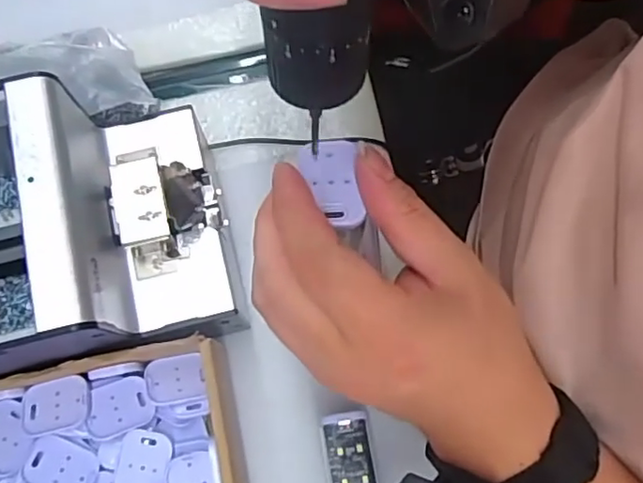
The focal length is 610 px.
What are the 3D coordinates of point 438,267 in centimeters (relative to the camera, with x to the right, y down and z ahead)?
(4.6, 1.0, 24.4)

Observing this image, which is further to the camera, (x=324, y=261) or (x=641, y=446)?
(x=641, y=446)

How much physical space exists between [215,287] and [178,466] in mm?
107

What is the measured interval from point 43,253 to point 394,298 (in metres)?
0.15

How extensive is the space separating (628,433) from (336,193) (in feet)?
0.54

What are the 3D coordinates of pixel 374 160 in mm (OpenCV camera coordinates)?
(21, -33, 247)

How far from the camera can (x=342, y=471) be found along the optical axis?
0.34 m

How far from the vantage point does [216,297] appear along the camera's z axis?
1.056ft

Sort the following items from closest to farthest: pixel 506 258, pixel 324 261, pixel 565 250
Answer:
pixel 324 261, pixel 565 250, pixel 506 258

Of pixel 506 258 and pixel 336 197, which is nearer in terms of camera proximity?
pixel 336 197

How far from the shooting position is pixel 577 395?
302mm

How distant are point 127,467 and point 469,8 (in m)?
0.30

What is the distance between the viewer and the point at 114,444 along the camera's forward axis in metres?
0.35

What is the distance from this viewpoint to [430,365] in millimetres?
225

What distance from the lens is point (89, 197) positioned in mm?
328

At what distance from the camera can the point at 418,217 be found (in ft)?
0.81

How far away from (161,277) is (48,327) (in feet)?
0.26

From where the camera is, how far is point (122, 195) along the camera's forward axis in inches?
12.14

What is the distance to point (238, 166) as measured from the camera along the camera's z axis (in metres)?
0.42

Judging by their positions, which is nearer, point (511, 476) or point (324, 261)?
point (324, 261)

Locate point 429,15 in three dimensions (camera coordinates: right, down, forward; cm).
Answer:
(3.4, -7.2, 19.4)

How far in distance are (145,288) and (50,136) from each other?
3.67 inches

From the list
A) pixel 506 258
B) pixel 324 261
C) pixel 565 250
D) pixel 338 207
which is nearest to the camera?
pixel 324 261
